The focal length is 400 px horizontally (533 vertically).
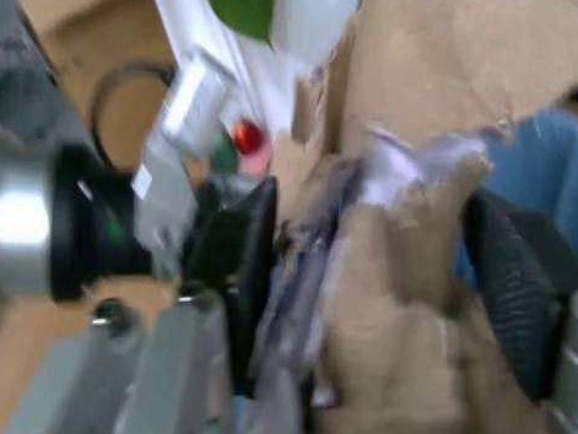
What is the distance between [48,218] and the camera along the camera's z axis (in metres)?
0.197

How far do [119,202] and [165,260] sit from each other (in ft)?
0.105

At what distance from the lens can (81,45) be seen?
1048 millimetres

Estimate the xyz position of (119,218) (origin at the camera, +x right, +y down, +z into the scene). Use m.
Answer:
(-0.086, 0.001, 0.212)

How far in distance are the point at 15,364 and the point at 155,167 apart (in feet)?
3.234

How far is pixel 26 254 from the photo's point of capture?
0.649ft

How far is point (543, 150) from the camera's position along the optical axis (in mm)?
186

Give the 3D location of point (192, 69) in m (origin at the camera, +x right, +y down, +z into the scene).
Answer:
(-0.049, -0.057, 0.208)

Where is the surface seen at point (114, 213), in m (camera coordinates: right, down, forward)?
(-0.088, -0.001, 0.211)

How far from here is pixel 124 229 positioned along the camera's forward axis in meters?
0.213

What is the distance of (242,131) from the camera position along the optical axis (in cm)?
104.5

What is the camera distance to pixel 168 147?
0.211 m

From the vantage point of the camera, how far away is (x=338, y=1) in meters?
0.617

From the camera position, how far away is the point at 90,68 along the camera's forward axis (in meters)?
1.076

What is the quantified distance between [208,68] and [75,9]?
951 mm
